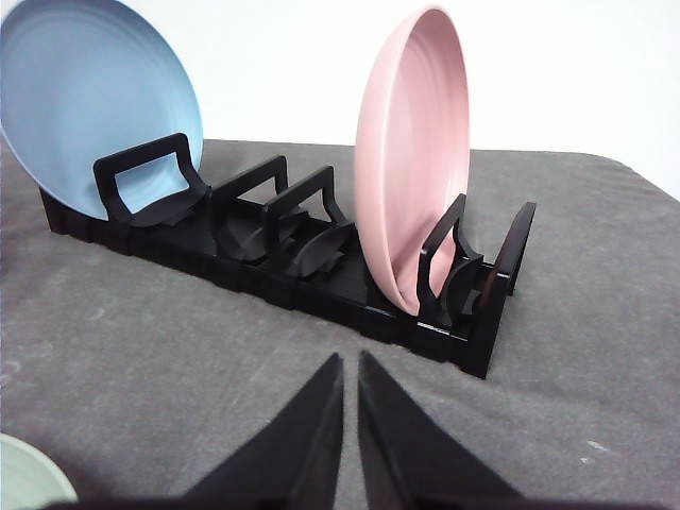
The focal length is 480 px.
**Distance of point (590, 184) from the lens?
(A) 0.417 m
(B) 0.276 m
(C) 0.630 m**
C

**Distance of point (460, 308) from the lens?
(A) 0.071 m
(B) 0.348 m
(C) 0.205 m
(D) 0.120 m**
B

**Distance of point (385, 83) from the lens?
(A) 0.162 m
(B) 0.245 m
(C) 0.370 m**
B

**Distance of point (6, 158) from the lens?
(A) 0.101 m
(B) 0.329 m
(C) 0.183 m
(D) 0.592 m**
D

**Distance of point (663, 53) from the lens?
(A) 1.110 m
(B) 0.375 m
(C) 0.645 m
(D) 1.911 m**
C

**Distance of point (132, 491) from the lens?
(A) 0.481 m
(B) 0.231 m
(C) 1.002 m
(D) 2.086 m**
B

